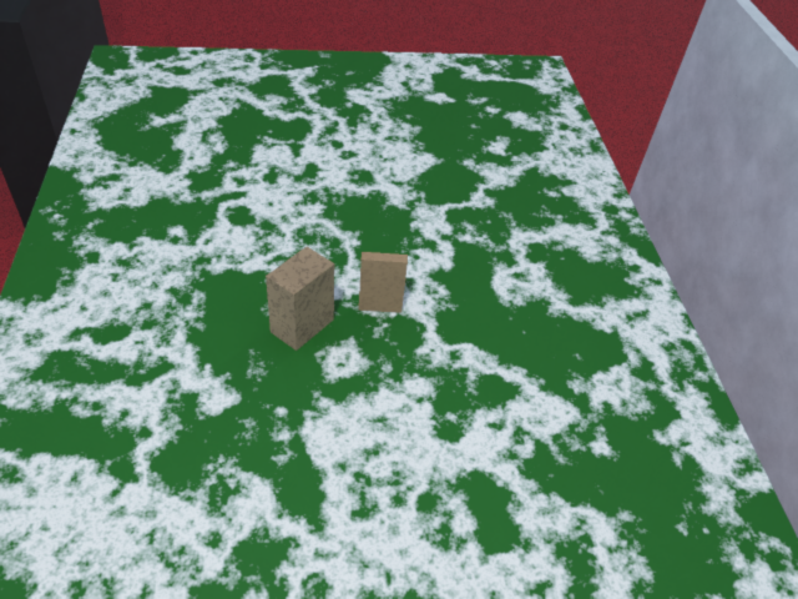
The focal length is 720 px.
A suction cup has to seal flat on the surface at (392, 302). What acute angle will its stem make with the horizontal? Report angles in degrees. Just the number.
0
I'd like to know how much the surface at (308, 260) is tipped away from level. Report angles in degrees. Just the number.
0
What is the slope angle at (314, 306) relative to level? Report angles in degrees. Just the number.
90
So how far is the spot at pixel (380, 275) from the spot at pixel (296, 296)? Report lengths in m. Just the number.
0.090
